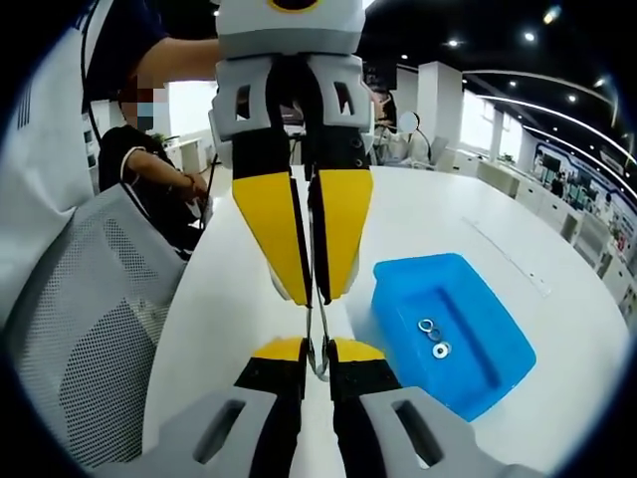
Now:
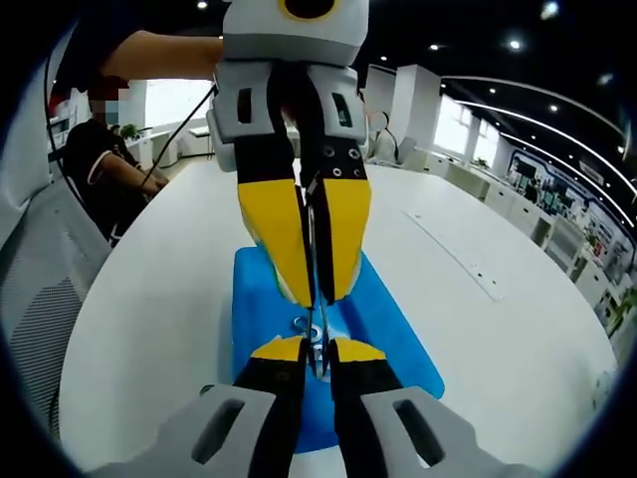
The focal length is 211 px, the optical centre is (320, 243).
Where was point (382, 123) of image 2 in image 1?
[413, 125]
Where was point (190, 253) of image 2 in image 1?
hidden
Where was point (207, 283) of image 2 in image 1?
hidden
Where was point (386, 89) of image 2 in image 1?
[413, 88]
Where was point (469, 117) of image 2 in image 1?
[492, 111]
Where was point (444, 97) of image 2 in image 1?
[466, 92]
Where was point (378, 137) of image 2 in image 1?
[411, 139]
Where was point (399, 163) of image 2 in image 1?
[433, 164]
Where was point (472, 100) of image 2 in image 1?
[493, 94]
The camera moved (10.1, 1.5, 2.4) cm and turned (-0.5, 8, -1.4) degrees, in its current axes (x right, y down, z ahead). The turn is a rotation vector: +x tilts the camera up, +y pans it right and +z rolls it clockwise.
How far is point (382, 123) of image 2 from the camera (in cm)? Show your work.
Same point in image 1: (413, 125)
Lens distortion: too large to triangulate
Depth ~ 204.1 cm
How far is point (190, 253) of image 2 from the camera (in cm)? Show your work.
Same point in image 1: hidden, so can't triangulate
Depth ~ 24.5 cm
